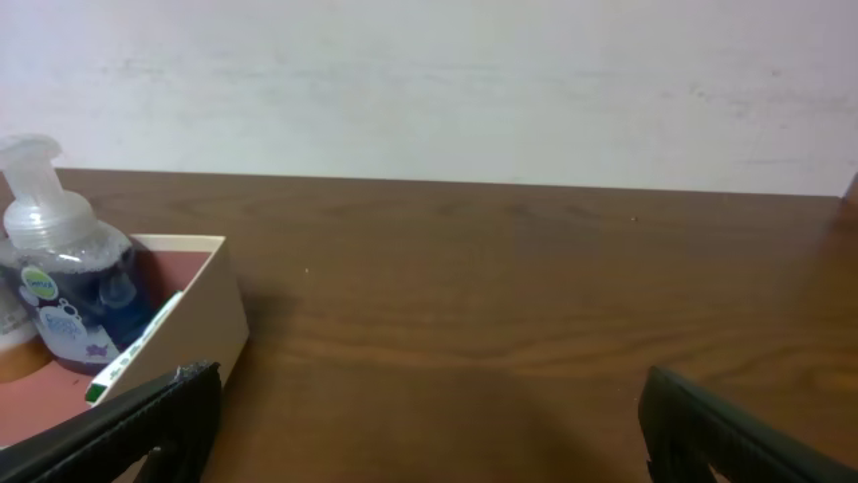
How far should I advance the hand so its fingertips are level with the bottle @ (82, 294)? 0.149 m from the fingertips.
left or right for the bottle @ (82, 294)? Left!
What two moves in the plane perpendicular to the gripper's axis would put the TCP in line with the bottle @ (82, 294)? You'd move 0.208 m left and 0.067 m down.
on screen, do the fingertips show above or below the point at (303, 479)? The fingertips appear above the point at (303, 479) in the image.
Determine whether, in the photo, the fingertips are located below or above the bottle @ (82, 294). In the photo, the fingertips are below the bottle @ (82, 294).
